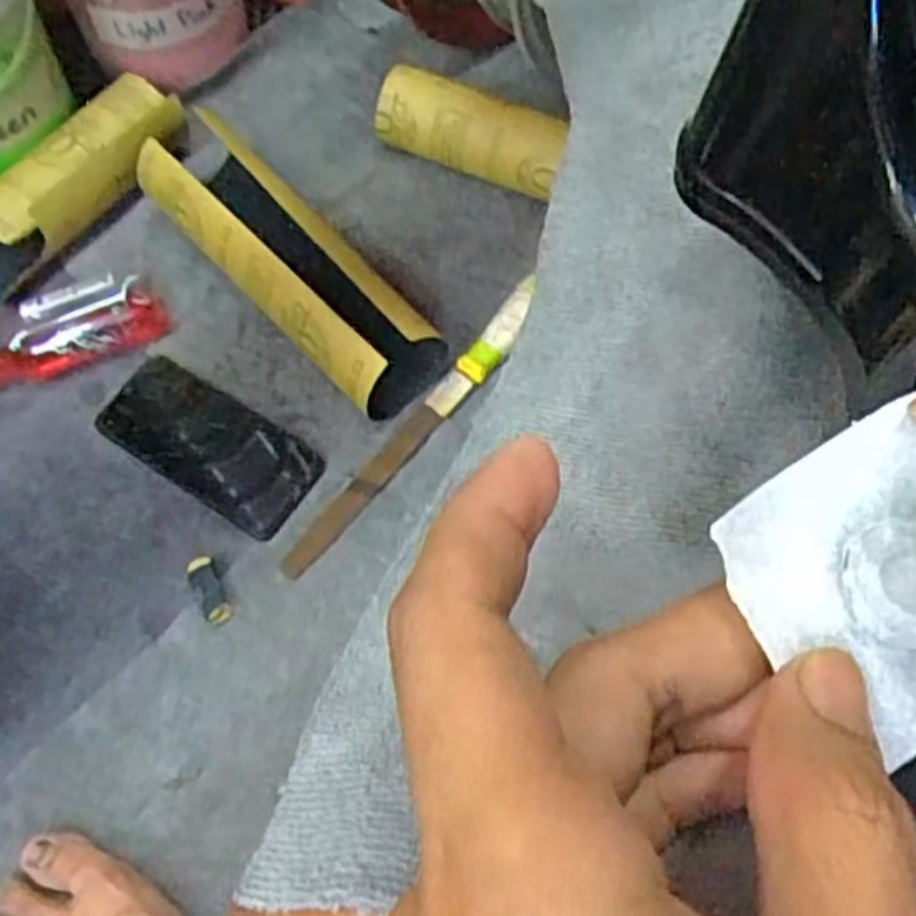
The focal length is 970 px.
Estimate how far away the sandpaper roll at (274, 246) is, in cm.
75.4
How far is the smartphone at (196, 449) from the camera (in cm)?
73.3
